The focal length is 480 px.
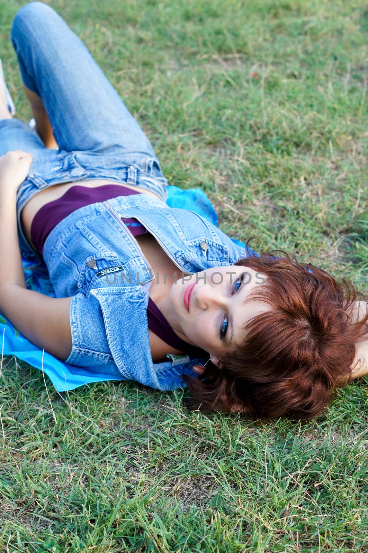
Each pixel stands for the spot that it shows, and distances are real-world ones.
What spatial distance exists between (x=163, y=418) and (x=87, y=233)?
1.15m

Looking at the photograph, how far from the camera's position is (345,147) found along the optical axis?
4.23m

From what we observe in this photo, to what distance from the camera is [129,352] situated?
8.48 feet

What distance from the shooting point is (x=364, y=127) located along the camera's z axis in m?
4.34

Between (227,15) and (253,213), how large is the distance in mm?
2933

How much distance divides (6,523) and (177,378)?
43.1 inches

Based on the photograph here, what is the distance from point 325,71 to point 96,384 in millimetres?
4005

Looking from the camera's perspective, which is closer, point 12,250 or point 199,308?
point 199,308

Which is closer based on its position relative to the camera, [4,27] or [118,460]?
[118,460]

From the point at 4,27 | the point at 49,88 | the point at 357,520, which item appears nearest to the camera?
the point at 357,520

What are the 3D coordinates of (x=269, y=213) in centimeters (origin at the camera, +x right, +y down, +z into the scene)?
(67, -50, 375)

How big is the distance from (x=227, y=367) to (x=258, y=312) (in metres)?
0.37

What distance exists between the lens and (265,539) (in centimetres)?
204

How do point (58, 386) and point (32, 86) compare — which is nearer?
point (58, 386)

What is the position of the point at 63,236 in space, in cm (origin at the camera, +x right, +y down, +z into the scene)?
(-73, -24, 289)

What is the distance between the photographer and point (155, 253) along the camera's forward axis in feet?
9.48

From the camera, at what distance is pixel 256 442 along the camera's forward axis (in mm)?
2424

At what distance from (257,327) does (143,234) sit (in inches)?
39.1

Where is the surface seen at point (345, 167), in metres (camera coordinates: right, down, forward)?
(1.37, -0.93, 4.05)

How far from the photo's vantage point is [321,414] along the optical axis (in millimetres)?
2600

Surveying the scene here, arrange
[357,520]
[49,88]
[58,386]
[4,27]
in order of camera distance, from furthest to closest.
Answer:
1. [4,27]
2. [49,88]
3. [58,386]
4. [357,520]

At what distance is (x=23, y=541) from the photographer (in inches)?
79.7

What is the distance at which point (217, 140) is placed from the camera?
167 inches
